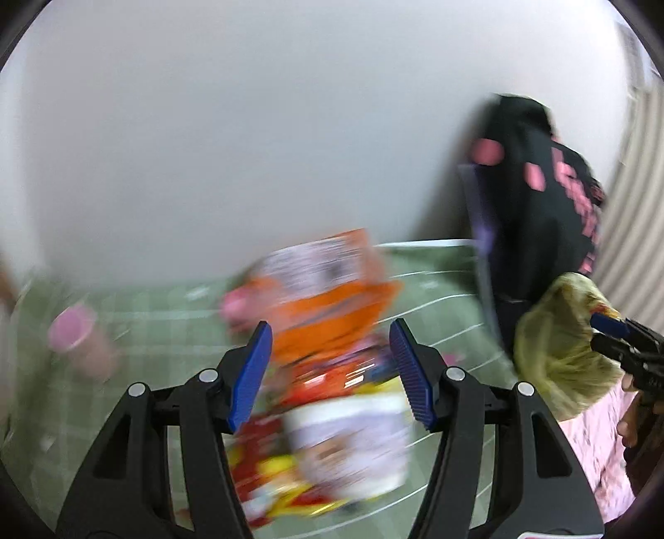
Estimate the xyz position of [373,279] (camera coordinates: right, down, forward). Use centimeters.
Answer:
(4.6, 1.4, 25.7)

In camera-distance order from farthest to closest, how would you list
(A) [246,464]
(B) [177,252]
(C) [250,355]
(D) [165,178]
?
(B) [177,252]
(D) [165,178]
(A) [246,464]
(C) [250,355]

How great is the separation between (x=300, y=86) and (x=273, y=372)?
0.256 meters

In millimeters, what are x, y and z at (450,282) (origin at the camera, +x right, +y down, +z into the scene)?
(167, 23, 322)

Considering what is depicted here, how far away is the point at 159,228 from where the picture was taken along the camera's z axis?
0.216m

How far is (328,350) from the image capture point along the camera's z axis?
22.0 cm

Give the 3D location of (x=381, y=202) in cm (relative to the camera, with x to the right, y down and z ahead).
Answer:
(6.3, -7.6, 29.7)

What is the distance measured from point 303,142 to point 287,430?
0.250m

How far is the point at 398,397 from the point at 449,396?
0.477 feet

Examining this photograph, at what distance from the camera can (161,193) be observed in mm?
196

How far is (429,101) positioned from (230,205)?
0.243 metres

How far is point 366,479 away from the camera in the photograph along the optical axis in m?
0.134

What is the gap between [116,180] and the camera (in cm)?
16.6

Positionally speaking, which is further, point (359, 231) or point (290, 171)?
point (359, 231)

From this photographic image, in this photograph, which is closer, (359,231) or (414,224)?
(359,231)

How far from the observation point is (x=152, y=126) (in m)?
0.154

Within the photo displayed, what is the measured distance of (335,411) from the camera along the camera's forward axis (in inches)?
6.81

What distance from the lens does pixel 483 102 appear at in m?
0.240

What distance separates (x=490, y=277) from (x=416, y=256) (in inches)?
4.39

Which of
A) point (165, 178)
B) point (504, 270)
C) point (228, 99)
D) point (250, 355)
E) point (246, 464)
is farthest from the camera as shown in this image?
point (504, 270)

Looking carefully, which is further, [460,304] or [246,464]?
[460,304]

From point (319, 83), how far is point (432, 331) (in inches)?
11.24

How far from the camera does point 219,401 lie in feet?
0.221
